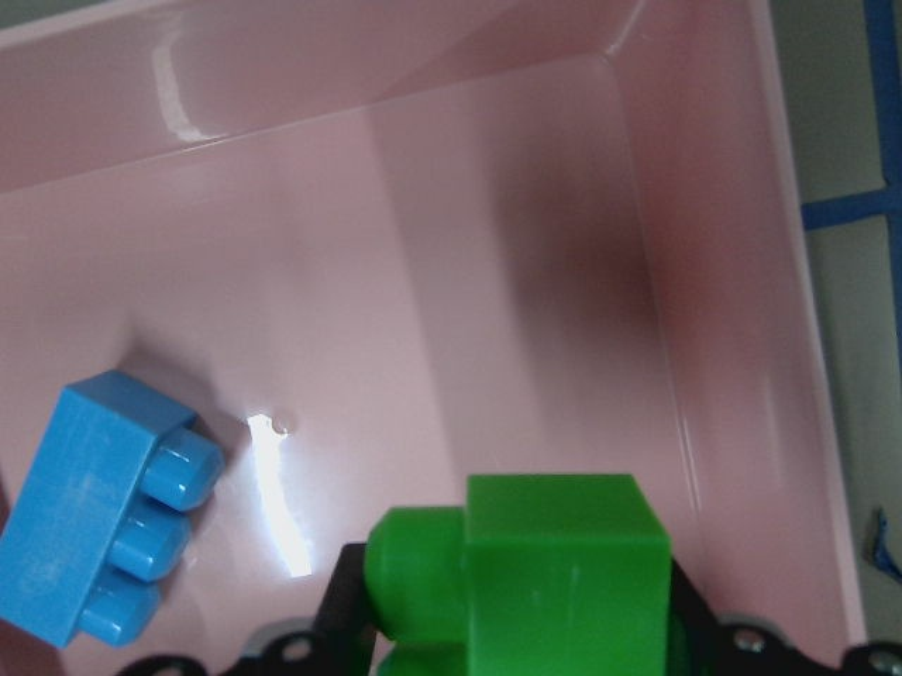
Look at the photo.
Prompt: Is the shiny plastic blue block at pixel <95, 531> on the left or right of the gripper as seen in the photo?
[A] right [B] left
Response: B

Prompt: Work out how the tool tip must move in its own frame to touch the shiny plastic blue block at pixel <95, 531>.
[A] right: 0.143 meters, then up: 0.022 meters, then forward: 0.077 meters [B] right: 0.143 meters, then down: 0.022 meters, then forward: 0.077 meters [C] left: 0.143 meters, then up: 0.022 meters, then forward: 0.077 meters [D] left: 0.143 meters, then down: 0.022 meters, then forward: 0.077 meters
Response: D

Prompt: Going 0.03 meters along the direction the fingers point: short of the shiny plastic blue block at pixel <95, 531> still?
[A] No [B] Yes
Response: B

